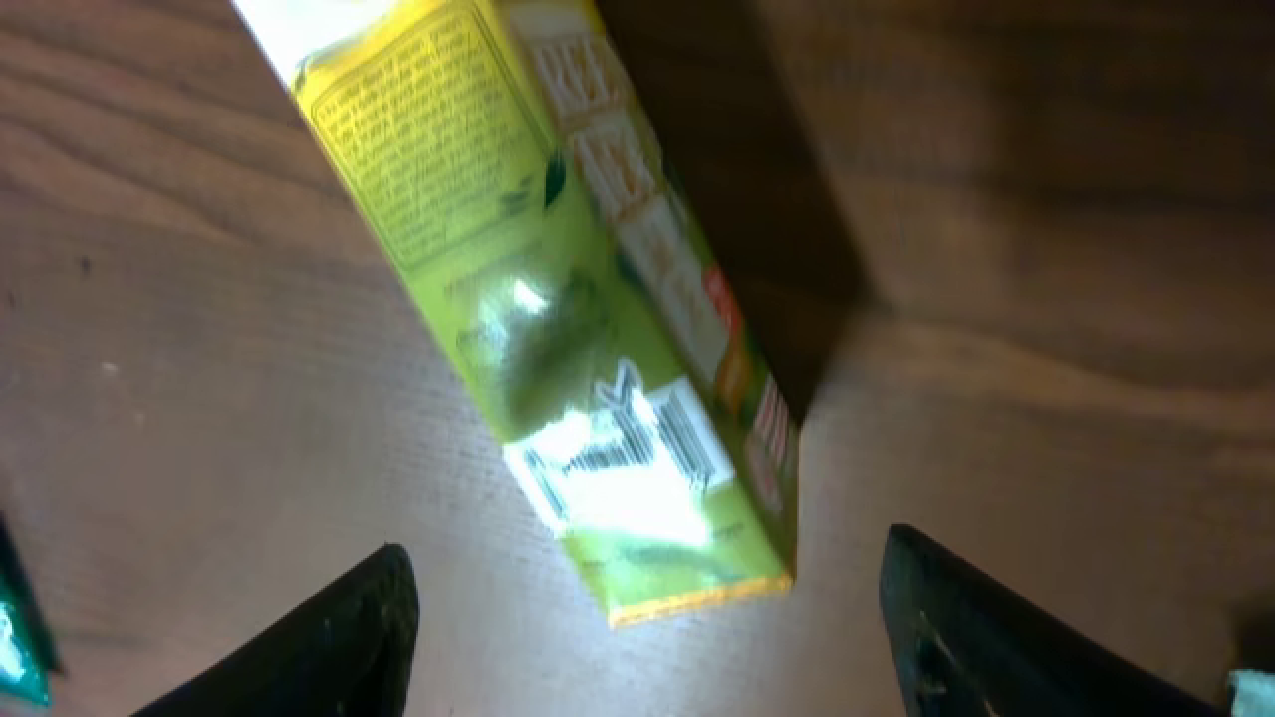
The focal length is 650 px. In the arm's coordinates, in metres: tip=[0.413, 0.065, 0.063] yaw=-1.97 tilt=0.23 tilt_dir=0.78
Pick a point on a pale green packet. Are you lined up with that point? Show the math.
Pale green packet: at (622, 387)
Going straight down, the gripper lands at: (652, 528)
Error right in the image ≈ -0.004 m
Error up in the image ≈ 0.025 m
Image right, in the arm's axes = (cos(yaw), sin(yaw)) = (cos(-1.97), sin(-1.97)) = (-0.389, -0.921)
Image up, in the arm's axes = (-sin(yaw), cos(yaw)) = (0.921, -0.389)
Move = error right * image right + error up * image up = -0.004 * (-0.389, -0.921) + 0.025 * (0.921, -0.389) = (0.025, -0.006) m
Target = tip + move = (0.413, 0.065) + (0.025, -0.006) = (0.438, 0.059) m
Length of the move = sqrt(0.025^2 + (-0.006)^2) = 0.026 m
Lined up (within 0.02 m)? 0.026 >= 0.02, so no
